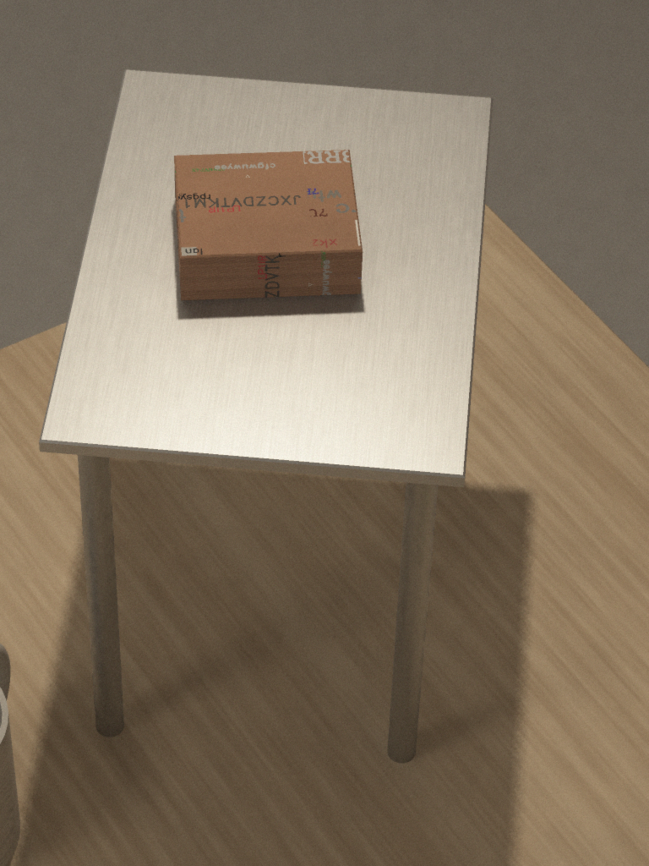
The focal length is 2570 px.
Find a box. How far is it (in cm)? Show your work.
Position in the image: (267, 225)
Endpoints: (177, 228), (358, 221)
Apparent span = sqrt((358 - 177)^2 + (228 - 221)^2) = 181 px
Physical span: about 8.5 cm
Distance from the camera = focal length * physical span / apparent span = 2570 * 8.5 / 181 = 120.7 cm
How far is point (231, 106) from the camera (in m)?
1.300
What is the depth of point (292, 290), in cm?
120.2
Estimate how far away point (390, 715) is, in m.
1.299
